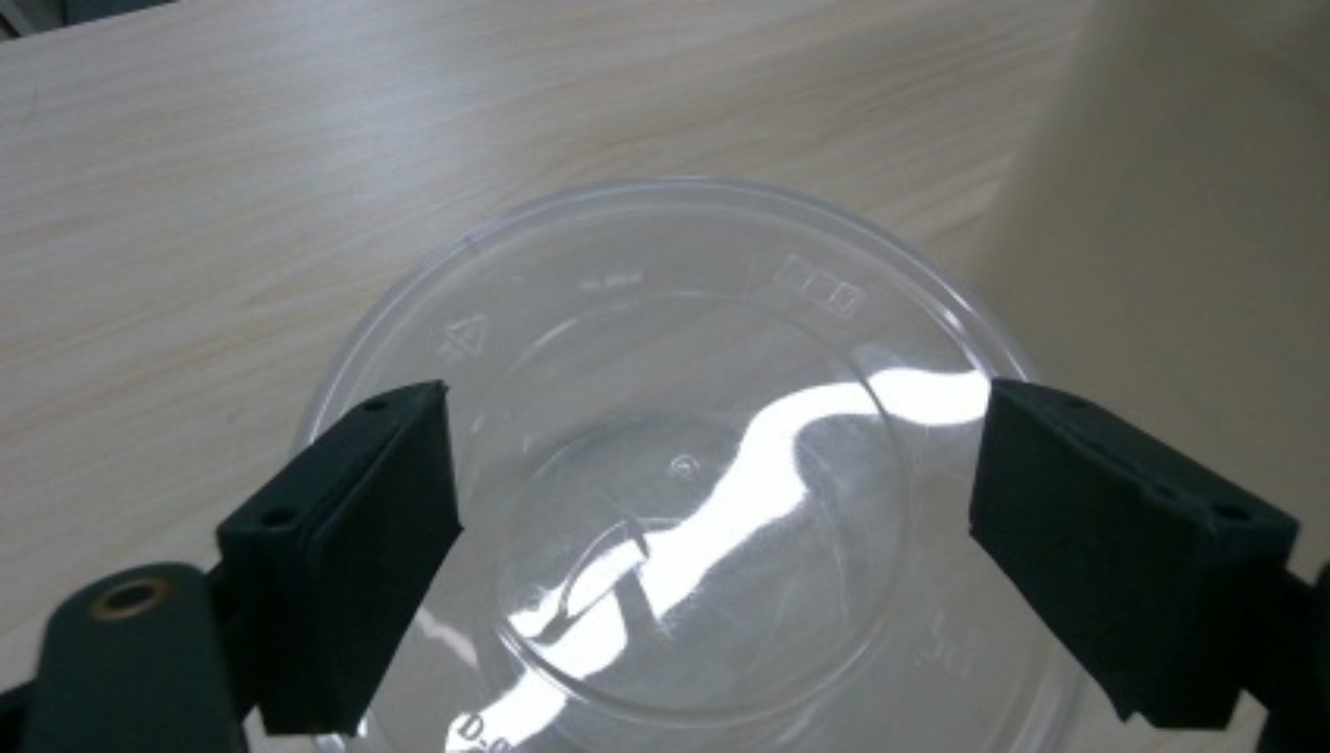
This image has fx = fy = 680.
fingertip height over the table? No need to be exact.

I'd estimate 62 mm.

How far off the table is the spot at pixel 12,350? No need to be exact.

Its height is 0 mm.

